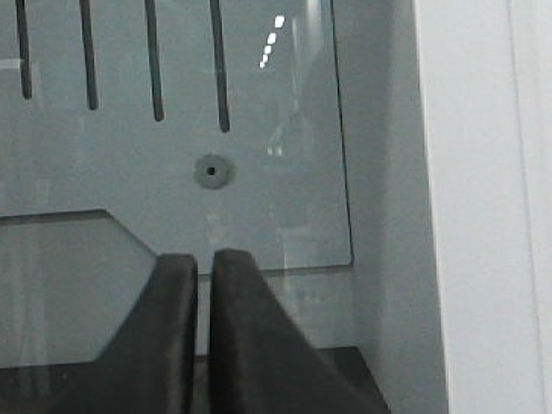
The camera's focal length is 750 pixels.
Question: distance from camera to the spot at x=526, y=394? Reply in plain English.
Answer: Measured from the camera, the spot at x=526, y=394 is 34.5 centimetres away.

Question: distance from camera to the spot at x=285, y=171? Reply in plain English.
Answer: Measured from the camera, the spot at x=285, y=171 is 113.0 centimetres away.

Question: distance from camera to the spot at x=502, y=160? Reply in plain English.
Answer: Measured from the camera, the spot at x=502, y=160 is 31.1 centimetres away.

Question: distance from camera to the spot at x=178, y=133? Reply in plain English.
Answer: Measured from the camera, the spot at x=178, y=133 is 111.2 centimetres away.

